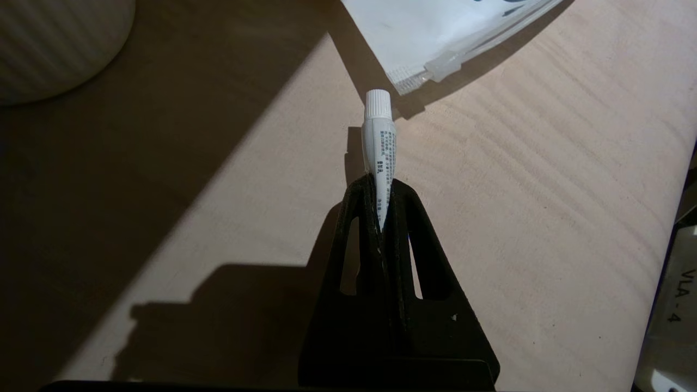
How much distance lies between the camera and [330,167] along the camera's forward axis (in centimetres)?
14.6

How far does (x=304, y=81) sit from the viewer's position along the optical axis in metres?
0.15

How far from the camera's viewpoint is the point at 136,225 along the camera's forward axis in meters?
0.12

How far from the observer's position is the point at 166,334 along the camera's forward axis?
0.390 feet

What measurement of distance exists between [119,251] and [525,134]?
0.18 metres

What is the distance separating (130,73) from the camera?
0.14 m

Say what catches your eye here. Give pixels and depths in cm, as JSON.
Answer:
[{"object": "small white printed toiletry tube", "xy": [379, 146], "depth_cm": 12.2}]

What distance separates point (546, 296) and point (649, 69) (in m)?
0.15

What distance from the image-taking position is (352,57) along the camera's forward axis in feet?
0.53

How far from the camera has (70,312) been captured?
11.3cm

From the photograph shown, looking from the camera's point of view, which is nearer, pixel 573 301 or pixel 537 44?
pixel 573 301

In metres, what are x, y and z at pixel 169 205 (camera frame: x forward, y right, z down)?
(0.128, -0.065, 0.003)

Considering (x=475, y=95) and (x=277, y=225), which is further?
(x=475, y=95)

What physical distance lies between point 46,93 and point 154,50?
1.58 inches

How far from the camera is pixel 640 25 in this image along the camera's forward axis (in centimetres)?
21.2

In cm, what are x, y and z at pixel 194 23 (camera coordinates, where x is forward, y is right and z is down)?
(14.9, -6.5, -7.3)

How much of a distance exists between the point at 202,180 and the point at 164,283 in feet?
0.13

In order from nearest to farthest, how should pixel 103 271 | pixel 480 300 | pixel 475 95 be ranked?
pixel 103 271
pixel 480 300
pixel 475 95
